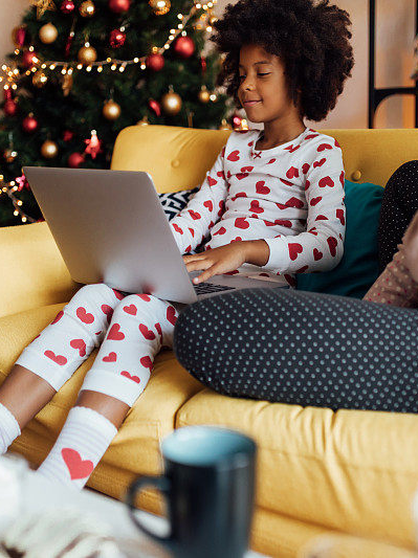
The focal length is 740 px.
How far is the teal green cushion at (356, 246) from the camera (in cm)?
158.8
